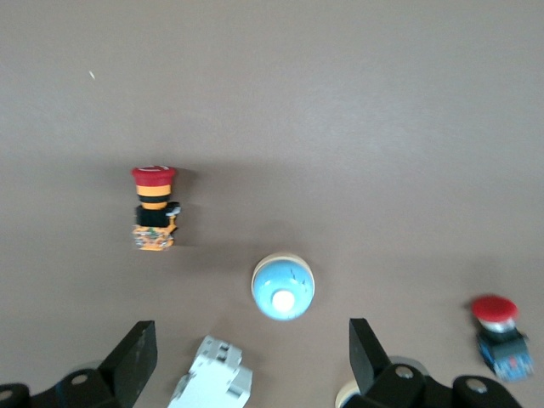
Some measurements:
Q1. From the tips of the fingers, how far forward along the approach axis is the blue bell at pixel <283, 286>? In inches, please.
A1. About 5.5 inches

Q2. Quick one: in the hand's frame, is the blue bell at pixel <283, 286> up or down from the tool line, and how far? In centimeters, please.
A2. Down: 3.2 centimeters

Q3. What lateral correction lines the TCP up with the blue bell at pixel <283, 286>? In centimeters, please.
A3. Right: 2.1 centimeters

